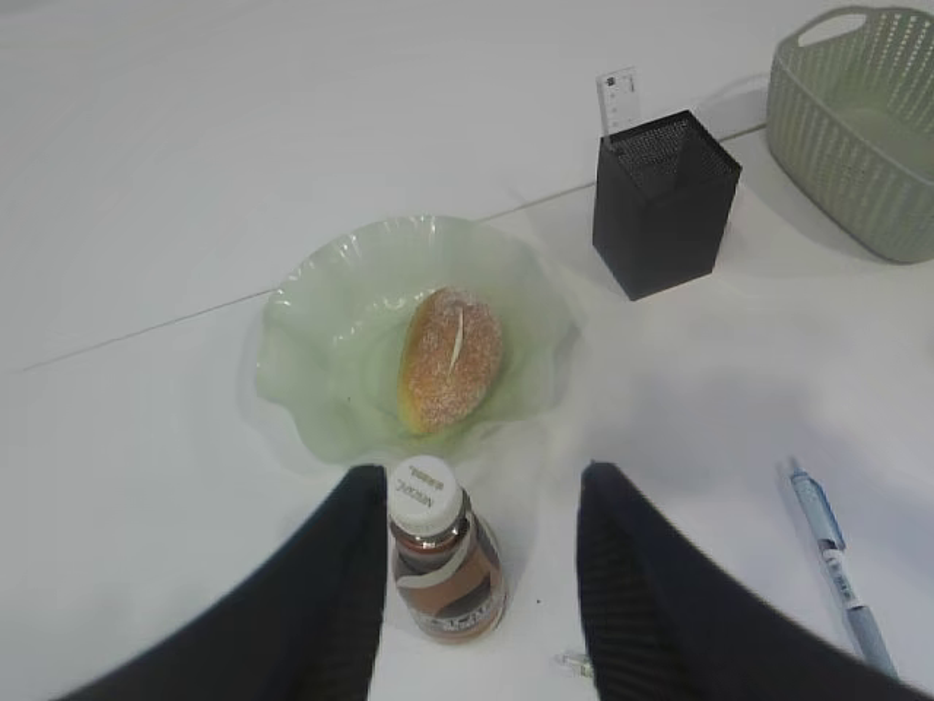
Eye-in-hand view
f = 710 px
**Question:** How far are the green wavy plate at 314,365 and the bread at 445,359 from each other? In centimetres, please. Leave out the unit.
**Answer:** 11.3

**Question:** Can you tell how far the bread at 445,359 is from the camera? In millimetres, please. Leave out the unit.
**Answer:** 467

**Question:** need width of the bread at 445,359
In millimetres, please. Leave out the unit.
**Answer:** 66

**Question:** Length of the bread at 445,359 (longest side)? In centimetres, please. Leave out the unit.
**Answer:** 9.8

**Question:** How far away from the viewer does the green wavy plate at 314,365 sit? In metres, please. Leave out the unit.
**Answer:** 0.523

